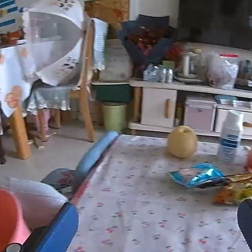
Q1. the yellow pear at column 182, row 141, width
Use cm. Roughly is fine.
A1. To grasp the yellow pear at column 182, row 141, the gripper must open about 7cm.

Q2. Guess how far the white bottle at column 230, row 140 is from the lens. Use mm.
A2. The white bottle at column 230, row 140 sits 499mm from the camera.

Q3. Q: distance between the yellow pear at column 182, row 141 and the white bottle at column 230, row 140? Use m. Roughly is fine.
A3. The yellow pear at column 182, row 141 and the white bottle at column 230, row 140 sit about 0.12m from each other.

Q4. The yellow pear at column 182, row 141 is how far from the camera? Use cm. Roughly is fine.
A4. Along the camera's viewing axis, the yellow pear at column 182, row 141 is 52cm out.

